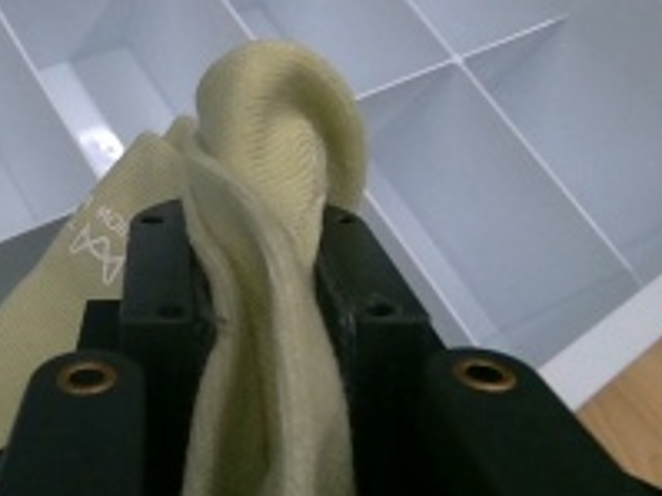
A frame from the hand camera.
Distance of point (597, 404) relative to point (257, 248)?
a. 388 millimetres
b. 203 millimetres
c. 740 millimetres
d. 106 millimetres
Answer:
b. 203 millimetres
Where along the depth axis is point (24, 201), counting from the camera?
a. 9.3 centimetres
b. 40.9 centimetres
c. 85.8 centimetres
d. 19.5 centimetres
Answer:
d. 19.5 centimetres
